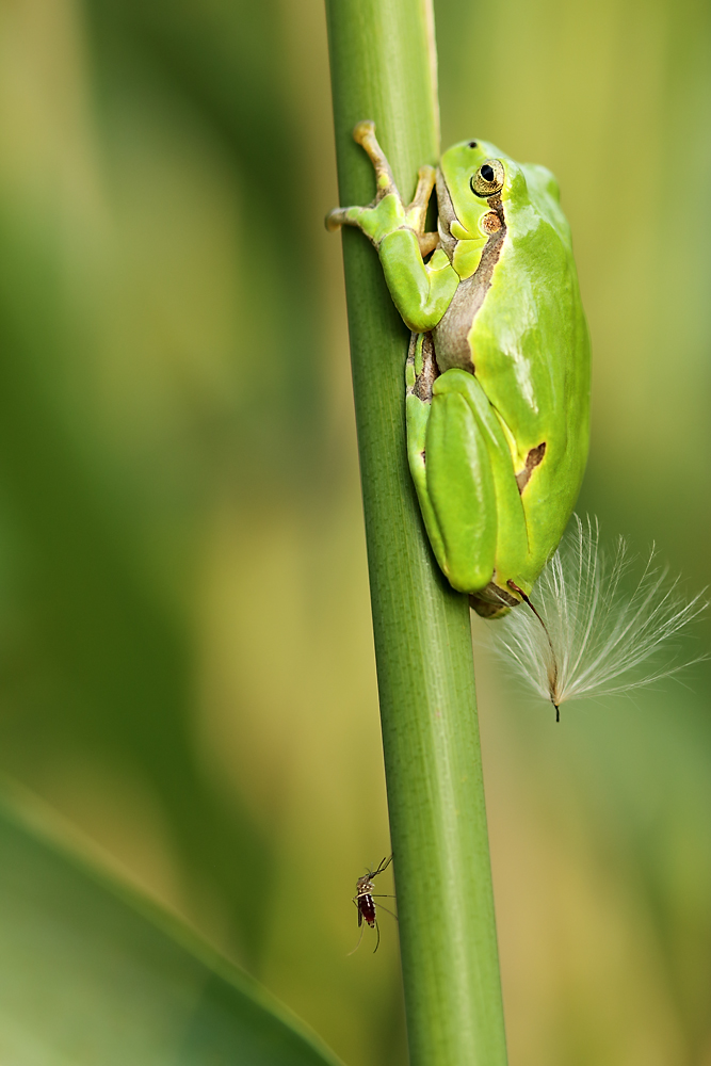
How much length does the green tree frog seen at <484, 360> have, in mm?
Looks like 38 mm.
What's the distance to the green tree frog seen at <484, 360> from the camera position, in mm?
Its depth is about 92 mm.
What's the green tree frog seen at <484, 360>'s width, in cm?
About 1.5 cm.
